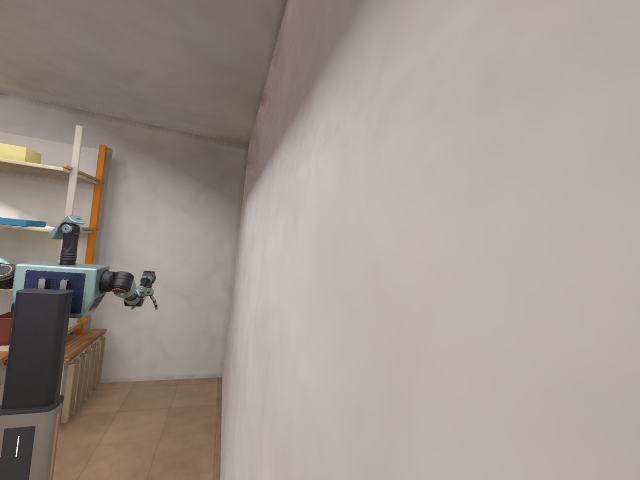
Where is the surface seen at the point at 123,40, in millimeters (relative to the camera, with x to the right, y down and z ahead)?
(-1280, -1300, 1818)

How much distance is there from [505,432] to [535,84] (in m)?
0.205

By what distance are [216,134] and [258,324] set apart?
115.17 inches

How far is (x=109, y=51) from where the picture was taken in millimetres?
1951

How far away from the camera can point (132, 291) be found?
5.110 ft

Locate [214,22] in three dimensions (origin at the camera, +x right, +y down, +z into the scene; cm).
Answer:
(-59.6, -123.0, 157.7)

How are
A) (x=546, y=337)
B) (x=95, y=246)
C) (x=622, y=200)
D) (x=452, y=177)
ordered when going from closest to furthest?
1. (x=622, y=200)
2. (x=546, y=337)
3. (x=452, y=177)
4. (x=95, y=246)

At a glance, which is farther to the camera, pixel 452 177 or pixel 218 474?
pixel 218 474

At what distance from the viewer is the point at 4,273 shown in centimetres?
131.6

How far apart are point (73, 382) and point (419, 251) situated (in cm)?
346.2

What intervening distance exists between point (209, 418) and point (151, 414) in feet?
1.820

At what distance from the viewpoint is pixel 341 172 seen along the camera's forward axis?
44.7cm

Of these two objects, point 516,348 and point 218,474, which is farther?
point 218,474

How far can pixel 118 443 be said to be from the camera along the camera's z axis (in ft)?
7.581

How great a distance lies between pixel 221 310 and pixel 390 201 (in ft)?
11.923

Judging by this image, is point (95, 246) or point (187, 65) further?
point (95, 246)

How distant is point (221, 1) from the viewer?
1.430m

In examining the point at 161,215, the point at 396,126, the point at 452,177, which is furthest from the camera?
the point at 161,215

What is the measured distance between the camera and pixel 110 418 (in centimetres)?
259.5

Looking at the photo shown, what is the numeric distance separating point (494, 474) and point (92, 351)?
146.24 inches

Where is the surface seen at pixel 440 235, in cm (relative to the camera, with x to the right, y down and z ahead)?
(9.8, -0.4, 22.7)

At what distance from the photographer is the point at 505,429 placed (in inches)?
6.34

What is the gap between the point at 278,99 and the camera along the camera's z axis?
1.297 m
